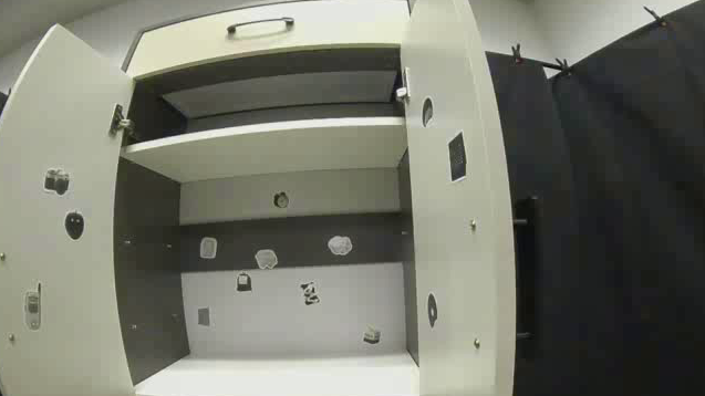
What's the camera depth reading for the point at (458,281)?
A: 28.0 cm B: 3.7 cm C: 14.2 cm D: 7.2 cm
A: 28.0 cm
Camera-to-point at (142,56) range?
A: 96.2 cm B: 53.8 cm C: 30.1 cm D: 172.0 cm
B: 53.8 cm
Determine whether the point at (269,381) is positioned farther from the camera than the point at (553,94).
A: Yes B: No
B: No
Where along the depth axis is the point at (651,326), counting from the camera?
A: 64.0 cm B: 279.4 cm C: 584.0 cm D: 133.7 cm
A: 64.0 cm
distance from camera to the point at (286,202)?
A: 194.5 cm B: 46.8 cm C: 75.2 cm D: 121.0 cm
C: 75.2 cm
